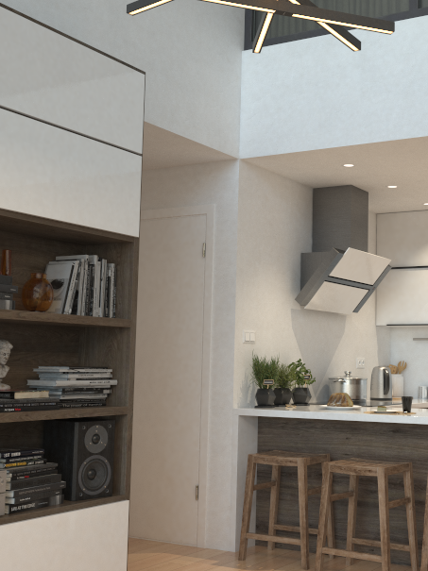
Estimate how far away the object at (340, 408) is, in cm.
517.9
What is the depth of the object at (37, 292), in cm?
352.0
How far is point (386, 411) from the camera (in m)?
4.80
